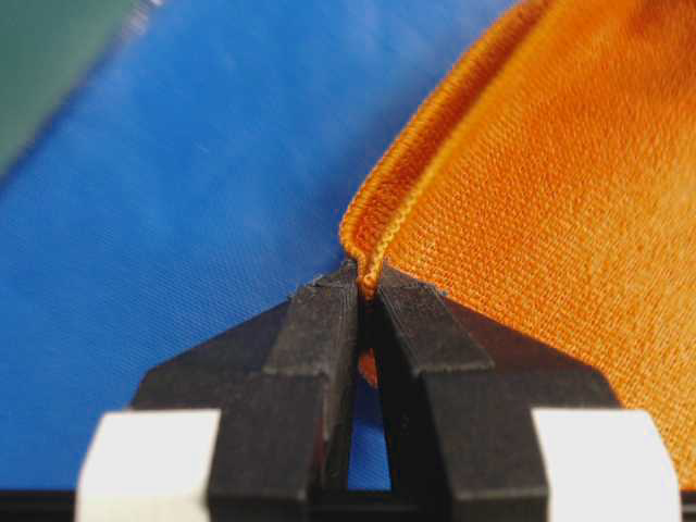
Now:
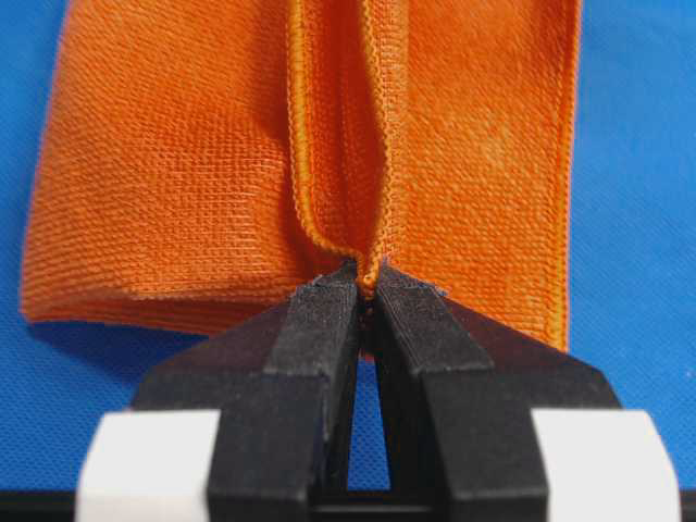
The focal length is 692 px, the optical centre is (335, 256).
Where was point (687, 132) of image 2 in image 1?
out of view
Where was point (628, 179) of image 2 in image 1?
out of view
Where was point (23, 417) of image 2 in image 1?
out of view
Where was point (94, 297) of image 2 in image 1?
out of view
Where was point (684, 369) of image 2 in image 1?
out of view
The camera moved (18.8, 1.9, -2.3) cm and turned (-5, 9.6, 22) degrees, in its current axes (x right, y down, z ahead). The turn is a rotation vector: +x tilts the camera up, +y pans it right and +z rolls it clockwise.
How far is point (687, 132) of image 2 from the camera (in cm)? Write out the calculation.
In image 1: out of view, so can't triangulate
Depth by eye ≈ 20.7 cm
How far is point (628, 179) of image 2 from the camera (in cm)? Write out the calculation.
In image 1: out of view, so can't triangulate
Depth by eye ≈ 20.3 cm
